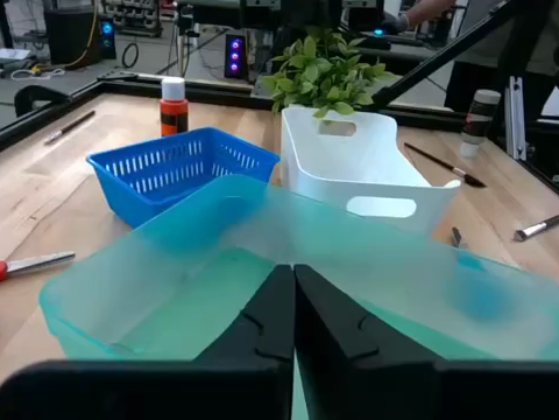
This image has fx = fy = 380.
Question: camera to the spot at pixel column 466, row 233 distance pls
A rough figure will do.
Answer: Somewhere near 41 centimeters.

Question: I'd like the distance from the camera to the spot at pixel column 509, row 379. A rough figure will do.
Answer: It's roughly 4 centimeters from the lens.

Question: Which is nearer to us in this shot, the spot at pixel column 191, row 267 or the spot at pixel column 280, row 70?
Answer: Should be the spot at pixel column 191, row 267.

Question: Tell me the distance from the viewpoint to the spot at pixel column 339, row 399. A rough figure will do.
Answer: Its depth is about 6 centimeters.

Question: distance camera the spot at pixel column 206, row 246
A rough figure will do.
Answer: 32 centimeters, roughly.

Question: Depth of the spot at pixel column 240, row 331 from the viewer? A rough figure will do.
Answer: I'd estimate 7 centimeters.

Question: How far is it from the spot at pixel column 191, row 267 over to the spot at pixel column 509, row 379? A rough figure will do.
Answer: roughly 29 centimeters

